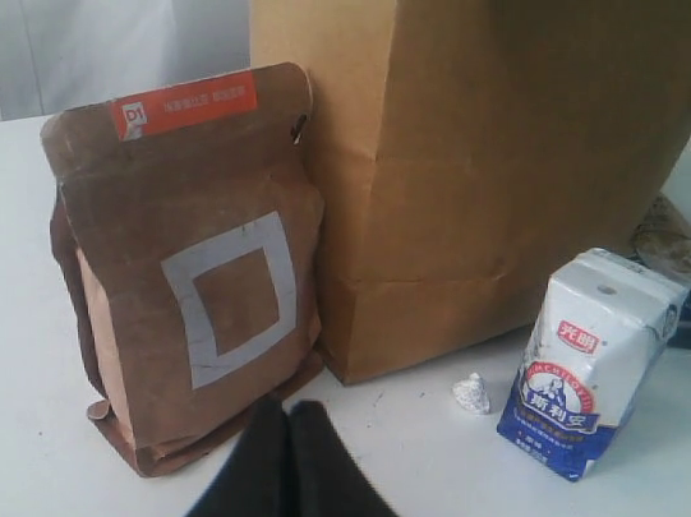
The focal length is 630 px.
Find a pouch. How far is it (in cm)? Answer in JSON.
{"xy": [194, 254], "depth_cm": 25.2}
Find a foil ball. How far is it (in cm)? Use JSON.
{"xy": [469, 393], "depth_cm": 32.8}
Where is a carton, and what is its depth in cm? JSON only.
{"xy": [595, 365], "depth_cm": 26.6}
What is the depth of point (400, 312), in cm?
32.2
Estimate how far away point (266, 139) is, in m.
0.27
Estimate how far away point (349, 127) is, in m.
0.28
